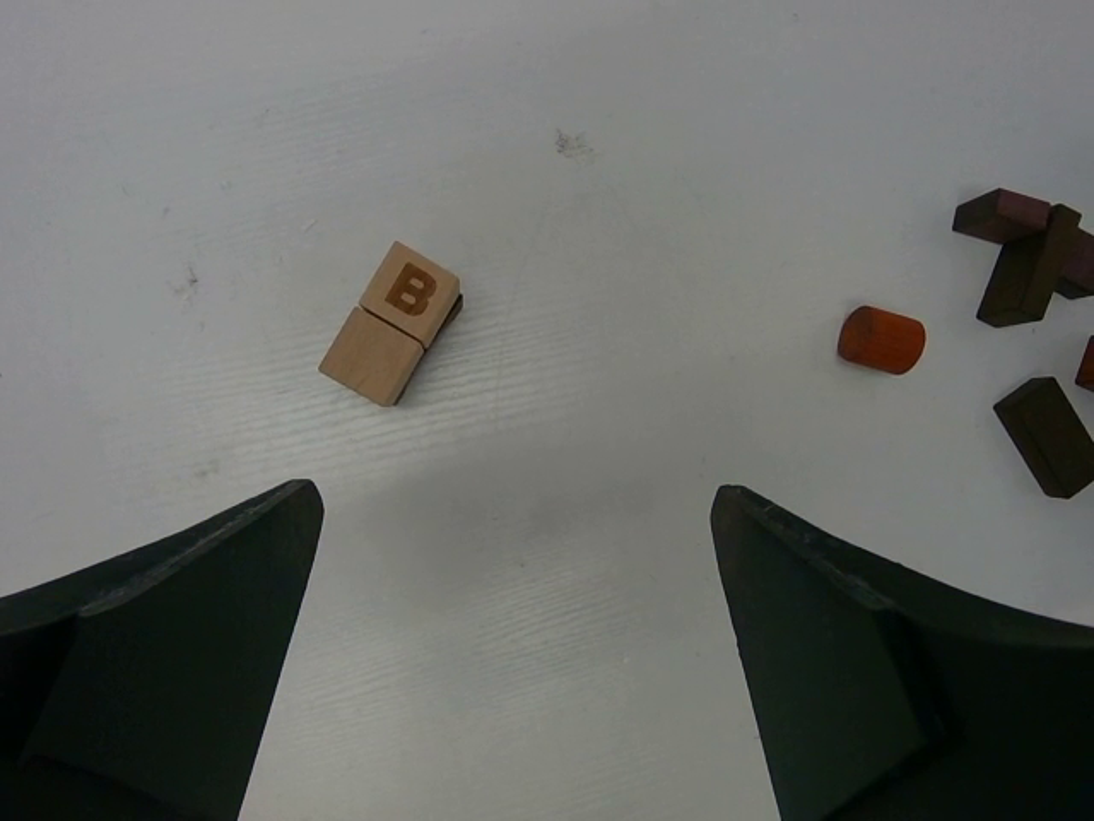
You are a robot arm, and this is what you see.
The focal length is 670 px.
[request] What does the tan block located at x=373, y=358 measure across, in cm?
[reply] Approximately 3.2cm.
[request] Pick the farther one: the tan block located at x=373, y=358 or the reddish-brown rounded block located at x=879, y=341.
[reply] The reddish-brown rounded block.
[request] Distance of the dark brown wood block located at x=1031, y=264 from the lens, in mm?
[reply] Approximately 332mm.
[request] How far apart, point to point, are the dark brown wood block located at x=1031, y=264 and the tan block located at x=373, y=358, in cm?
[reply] Approximately 32.5cm.
